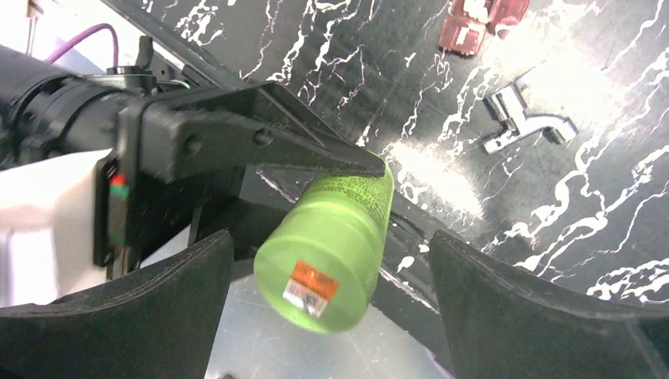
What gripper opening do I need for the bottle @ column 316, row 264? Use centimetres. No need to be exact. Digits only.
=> 5
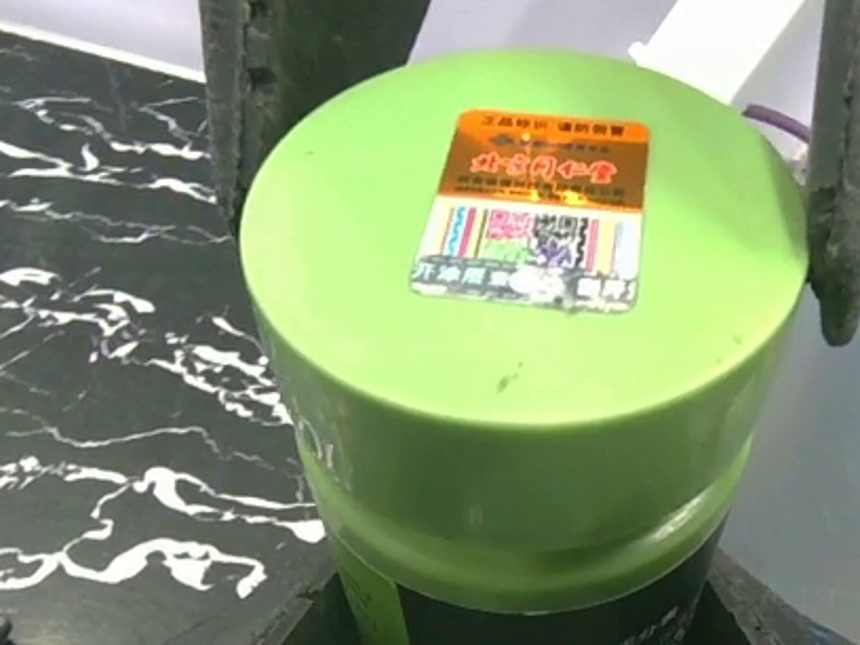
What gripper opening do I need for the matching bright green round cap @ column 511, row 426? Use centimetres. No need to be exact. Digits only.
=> 4
